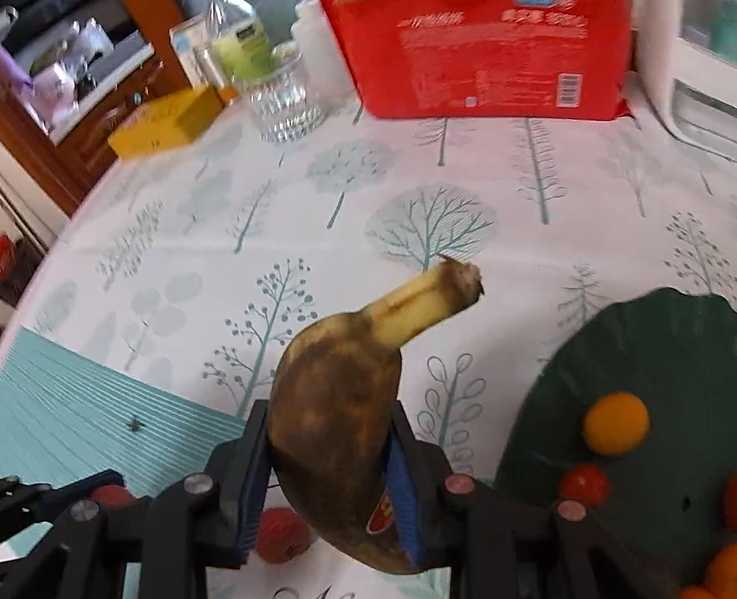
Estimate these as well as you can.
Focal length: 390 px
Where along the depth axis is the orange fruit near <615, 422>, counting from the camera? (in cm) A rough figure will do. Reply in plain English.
Approximately 15 cm.

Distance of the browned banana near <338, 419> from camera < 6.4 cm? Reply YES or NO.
NO

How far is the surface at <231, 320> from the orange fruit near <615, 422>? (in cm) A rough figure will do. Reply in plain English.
About 26 cm.

